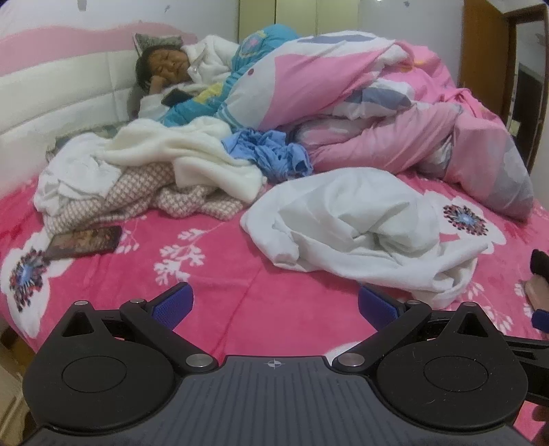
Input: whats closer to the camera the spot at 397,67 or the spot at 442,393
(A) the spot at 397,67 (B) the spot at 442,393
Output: (B) the spot at 442,393
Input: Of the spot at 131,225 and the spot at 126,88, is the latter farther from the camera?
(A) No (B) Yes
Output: (B) Yes
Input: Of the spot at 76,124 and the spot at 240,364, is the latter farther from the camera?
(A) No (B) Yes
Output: (A) No
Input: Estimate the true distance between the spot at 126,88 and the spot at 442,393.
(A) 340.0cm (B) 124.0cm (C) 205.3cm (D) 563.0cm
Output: (B) 124.0cm
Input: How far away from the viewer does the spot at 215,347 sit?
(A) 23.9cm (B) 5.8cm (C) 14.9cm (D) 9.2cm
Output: (A) 23.9cm
